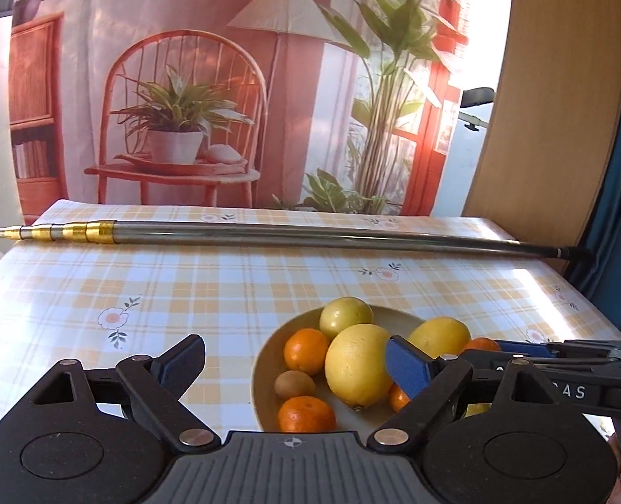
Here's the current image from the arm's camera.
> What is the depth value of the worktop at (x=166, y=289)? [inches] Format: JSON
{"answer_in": 12.7}
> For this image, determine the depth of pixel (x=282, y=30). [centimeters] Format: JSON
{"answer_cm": 62.4}
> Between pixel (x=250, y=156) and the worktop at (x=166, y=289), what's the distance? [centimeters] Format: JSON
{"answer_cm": 53.7}
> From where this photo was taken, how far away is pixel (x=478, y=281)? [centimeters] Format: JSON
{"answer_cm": 43.7}
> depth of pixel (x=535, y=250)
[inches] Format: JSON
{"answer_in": 21.2}
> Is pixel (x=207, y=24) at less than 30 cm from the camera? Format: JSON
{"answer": false}
